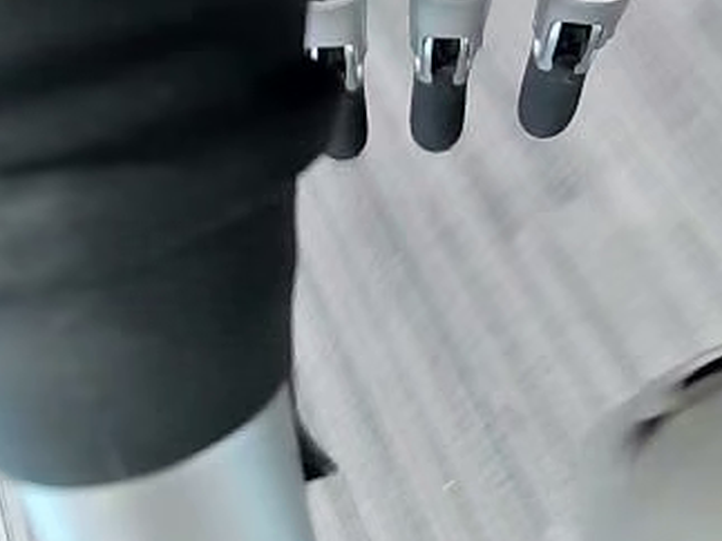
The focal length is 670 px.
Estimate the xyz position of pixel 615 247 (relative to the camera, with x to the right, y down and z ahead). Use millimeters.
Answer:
(213, -20, 557)

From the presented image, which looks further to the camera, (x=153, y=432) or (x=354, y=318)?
(x=354, y=318)

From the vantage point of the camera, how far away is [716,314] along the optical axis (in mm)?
513

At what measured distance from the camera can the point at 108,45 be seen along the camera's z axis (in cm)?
4.7

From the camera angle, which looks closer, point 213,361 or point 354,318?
point 213,361

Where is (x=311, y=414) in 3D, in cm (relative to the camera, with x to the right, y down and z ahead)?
(-5.3, 15.8, 77.4)

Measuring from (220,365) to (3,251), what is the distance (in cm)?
2.0

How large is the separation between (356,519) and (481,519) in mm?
150

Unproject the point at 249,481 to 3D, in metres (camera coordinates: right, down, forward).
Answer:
(-0.011, 0.021, 0.070)

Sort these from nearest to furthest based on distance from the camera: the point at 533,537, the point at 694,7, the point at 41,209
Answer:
the point at 41,209
the point at 694,7
the point at 533,537

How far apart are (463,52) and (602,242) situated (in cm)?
43.7

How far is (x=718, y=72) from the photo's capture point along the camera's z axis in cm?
50.0

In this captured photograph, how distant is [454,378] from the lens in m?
0.663

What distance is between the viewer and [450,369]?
0.666m

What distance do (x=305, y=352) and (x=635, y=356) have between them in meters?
0.365

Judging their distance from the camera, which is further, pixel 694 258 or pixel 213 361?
pixel 694 258

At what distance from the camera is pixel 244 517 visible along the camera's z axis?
0.071 m

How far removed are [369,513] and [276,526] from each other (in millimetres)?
694

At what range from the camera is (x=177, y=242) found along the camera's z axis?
0.056 metres

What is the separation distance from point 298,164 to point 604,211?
0.541 meters

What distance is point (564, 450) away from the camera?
597 millimetres

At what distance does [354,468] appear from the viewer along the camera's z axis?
74.2cm

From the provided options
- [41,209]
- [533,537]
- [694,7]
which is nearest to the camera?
[41,209]
